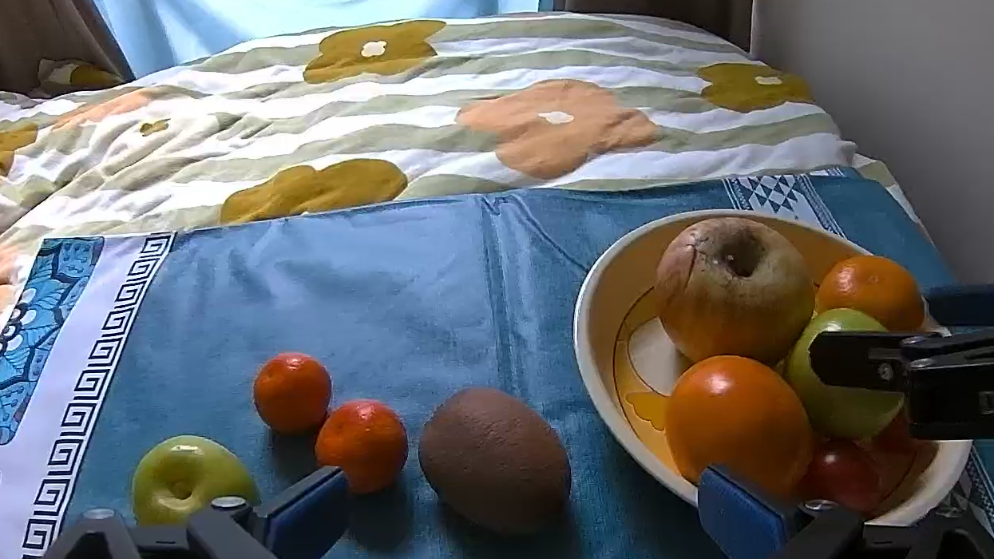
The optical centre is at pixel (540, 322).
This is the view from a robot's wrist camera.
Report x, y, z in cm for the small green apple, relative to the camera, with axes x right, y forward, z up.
-12.6, 19.3, -5.3

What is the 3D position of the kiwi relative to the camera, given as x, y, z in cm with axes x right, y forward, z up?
-1.1, 21.7, -4.5

